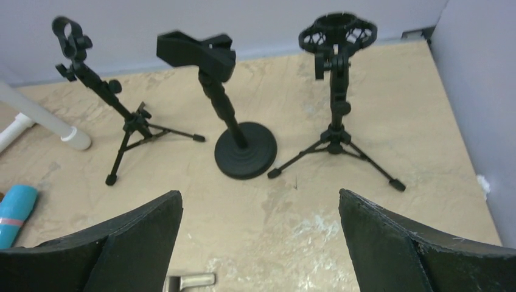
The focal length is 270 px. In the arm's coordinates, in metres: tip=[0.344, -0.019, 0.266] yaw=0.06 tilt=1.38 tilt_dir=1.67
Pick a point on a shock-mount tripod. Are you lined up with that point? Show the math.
Shock-mount tripod: pixel (76, 42)
Where the gripper would land, going straight down: (301, 265)
Offset right in the image ≈ -0.257 m
Offset up in the image ≈ 0.251 m
Image right, in the arm's axes = (cos(yaw), sin(yaw)) = (cos(0.06), sin(0.06)) = (0.998, 0.060)
Image up, in the arm's axes = (-sin(yaw), cos(yaw)) = (-0.060, 0.998)
Move = offset right * image right + offset up * image up = -0.257 * (0.998, 0.060) + 0.251 * (-0.060, 0.998) = (-0.272, 0.235) m
Target = tip + move = (0.344, -0.019) + (-0.272, 0.235) = (0.072, 0.216) m
Distance to move = sqrt((-0.272)^2 + 0.235^2) = 0.359 m
Lined up (within 0.02 m)? 0.359 >= 0.02, so no
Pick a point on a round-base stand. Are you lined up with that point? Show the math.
Round-base stand: pixel (242, 162)
Where the gripper would land, going straight down: (301, 265)
Offset right in the image ≈ -0.083 m
Offset up in the image ≈ 0.159 m
Image right, in the arm's axes = (cos(yaw), sin(yaw)) = (cos(0.06), sin(0.06)) = (0.998, 0.060)
Image up, in the arm's axes = (-sin(yaw), cos(yaw)) = (-0.060, 0.998)
Move = offset right * image right + offset up * image up = -0.083 * (0.998, 0.060) + 0.159 * (-0.060, 0.998) = (-0.092, 0.154) m
Target = tip + move = (0.344, -0.019) + (-0.092, 0.154) = (0.252, 0.135) m
Distance to move = sqrt((-0.092)^2 + 0.154^2) = 0.179 m
Lined up (within 0.02 m)? 0.179 >= 0.02, so no
